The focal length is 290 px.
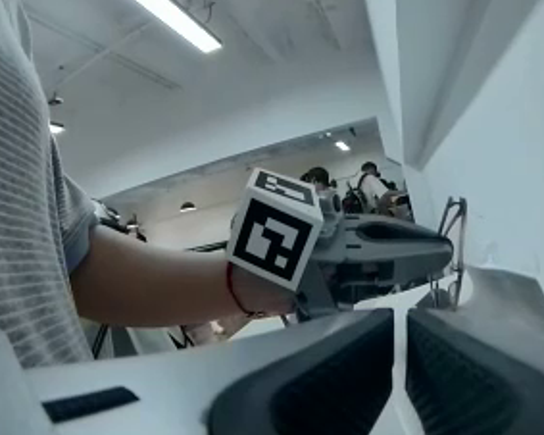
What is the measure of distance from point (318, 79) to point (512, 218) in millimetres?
3441

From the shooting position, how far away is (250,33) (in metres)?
3.122

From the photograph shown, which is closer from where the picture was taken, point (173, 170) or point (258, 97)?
point (258, 97)

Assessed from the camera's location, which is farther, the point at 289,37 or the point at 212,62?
the point at 212,62

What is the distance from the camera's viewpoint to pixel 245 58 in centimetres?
379.6

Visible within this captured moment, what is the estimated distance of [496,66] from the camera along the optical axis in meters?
0.356

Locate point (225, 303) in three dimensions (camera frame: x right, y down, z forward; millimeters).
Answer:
(-45, 79, 286)

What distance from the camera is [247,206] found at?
0.229 metres

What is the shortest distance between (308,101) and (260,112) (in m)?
0.659

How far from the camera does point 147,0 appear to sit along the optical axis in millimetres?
2006

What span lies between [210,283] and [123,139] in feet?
16.711

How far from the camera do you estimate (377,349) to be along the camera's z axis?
0.321ft

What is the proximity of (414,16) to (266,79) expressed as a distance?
360.0 centimetres

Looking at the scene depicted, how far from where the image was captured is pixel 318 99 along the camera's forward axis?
3460mm

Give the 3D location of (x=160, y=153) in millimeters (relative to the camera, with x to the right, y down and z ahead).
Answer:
(-1658, -888, 4398)

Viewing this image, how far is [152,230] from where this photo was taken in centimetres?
582.9

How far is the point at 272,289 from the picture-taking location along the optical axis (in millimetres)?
261

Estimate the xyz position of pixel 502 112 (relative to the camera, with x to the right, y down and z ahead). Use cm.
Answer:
(41.4, -19.1, 39.4)

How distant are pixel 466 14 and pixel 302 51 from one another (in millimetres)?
3563

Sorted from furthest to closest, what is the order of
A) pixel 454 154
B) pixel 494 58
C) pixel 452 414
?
pixel 454 154 → pixel 494 58 → pixel 452 414

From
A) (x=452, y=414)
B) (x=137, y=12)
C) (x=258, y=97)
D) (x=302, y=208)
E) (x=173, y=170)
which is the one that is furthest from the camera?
(x=173, y=170)

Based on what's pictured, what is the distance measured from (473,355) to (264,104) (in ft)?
13.020
